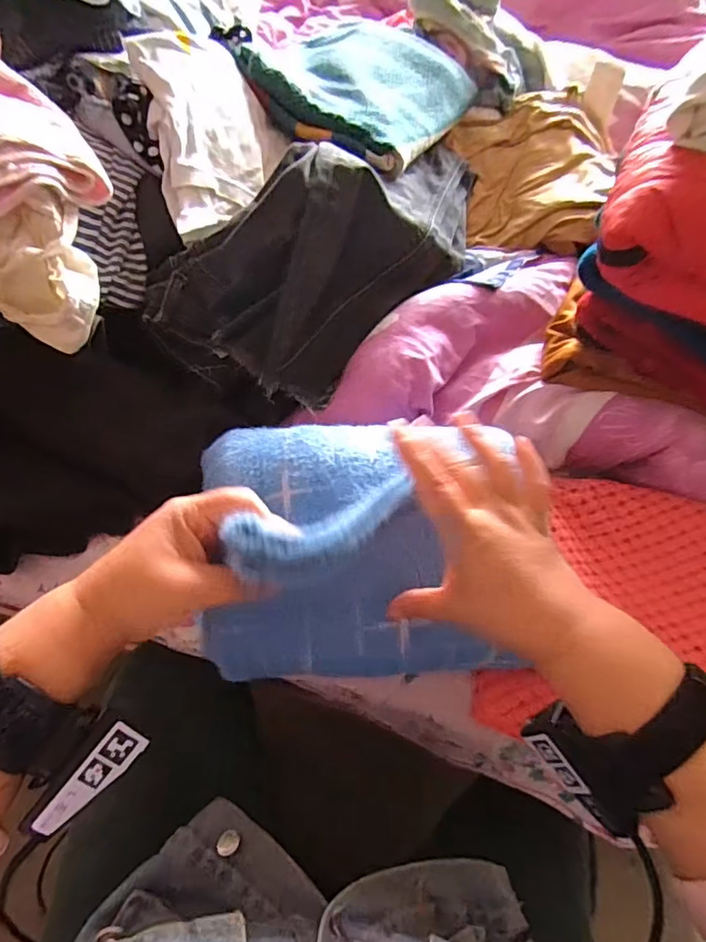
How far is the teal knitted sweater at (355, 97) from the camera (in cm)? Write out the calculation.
Endpoints: (237, 43), (451, 128)
Real size ≈ 26.4 cm
Apparent size = √((451 - 237)² + (128 - 43)²) = 230 px
Focal length ≈ 530 px
Depth = focal length · real size / apparent size = 530 · 26.4 / 230 = 60.8 cm
